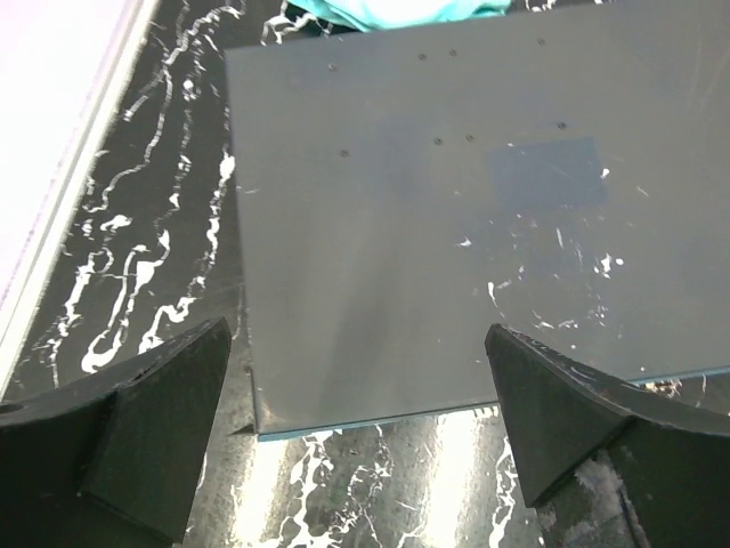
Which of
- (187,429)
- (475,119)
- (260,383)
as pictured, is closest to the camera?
(187,429)

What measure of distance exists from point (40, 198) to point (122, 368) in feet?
1.144

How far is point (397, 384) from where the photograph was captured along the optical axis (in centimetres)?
28.5

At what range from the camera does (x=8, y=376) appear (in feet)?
1.086

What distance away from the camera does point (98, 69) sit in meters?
0.385

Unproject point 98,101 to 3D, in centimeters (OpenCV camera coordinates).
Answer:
(-23.0, -15.2, 37.8)

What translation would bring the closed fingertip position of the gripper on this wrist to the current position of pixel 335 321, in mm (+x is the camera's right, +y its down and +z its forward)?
(-18, 9, 144)

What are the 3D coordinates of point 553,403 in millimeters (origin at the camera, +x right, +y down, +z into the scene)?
(43, 29, 102)

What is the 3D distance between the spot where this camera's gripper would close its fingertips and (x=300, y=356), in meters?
0.149

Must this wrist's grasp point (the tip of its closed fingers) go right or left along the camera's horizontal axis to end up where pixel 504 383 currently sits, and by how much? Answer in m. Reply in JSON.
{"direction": "right", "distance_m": 0.044}

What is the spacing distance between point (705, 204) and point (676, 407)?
0.973 feet

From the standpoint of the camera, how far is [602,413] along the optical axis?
8.2cm

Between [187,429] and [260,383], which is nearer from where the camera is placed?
[187,429]

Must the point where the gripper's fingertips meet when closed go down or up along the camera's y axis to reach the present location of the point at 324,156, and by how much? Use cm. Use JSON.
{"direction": "up", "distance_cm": 10.6}

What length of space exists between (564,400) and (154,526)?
0.093 m

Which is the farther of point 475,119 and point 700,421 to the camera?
point 475,119

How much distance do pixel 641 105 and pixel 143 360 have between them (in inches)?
14.42

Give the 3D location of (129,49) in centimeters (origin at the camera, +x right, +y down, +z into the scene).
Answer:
(-20.9, -20.1, 38.8)

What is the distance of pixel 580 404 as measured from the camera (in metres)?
0.090

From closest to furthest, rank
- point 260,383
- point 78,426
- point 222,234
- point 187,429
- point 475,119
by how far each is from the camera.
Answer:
point 78,426 → point 187,429 → point 260,383 → point 475,119 → point 222,234

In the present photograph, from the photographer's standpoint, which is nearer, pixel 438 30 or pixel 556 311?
pixel 556 311

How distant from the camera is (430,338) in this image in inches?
11.45

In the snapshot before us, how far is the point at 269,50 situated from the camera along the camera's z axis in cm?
33.4

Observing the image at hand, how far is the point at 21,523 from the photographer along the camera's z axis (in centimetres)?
6.1

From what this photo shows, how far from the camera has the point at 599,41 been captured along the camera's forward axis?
1.095ft

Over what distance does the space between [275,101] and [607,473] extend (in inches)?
12.45

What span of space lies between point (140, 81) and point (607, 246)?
39.7 centimetres
